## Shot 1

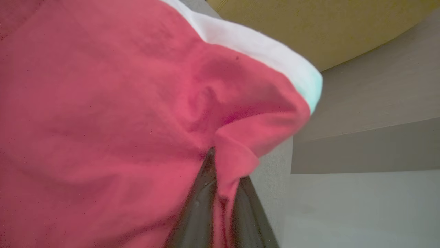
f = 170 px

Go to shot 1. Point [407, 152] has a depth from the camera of 33.1 cm.
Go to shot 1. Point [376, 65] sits 34.5 cm from the camera.
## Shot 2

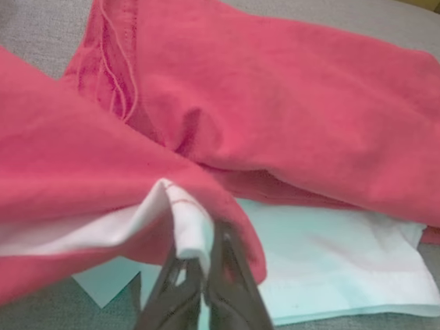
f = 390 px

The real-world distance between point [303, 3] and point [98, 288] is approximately 29.5 cm.
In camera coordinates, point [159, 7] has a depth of 17.4 cm.
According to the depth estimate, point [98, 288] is 13.5 cm from the camera.
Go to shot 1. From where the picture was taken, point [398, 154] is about 34.7 cm away.
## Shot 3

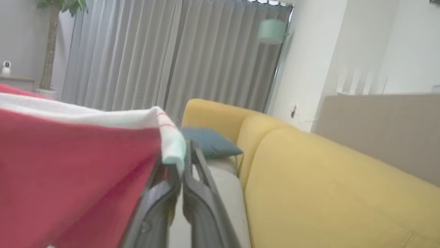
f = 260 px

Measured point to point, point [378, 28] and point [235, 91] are 216.8 cm apart.
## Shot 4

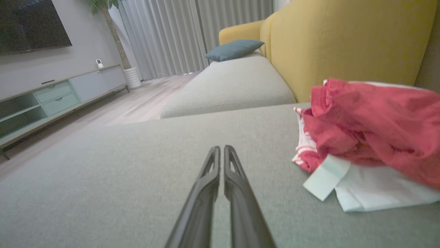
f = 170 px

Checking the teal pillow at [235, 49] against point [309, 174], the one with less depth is point [309, 174].
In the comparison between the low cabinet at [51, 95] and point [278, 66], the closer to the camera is point [278, 66].
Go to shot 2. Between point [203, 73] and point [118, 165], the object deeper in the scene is point [203, 73].
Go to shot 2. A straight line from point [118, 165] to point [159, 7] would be 9.3 cm long.
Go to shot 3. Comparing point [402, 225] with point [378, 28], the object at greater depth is point [378, 28].
